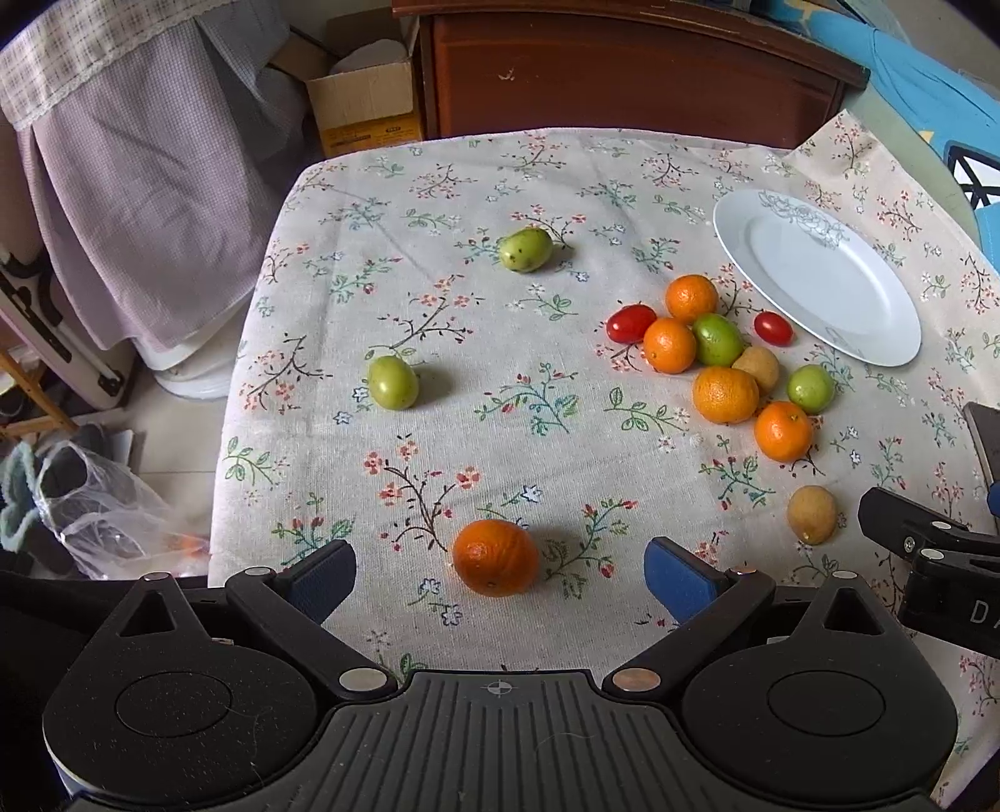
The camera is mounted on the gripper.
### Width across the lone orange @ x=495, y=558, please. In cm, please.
3.3

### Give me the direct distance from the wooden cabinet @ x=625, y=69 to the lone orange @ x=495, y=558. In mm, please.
426

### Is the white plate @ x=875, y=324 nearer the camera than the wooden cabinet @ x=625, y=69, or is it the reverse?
white plate

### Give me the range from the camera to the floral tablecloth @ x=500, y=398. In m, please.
0.232

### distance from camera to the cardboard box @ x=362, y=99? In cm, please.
42.1

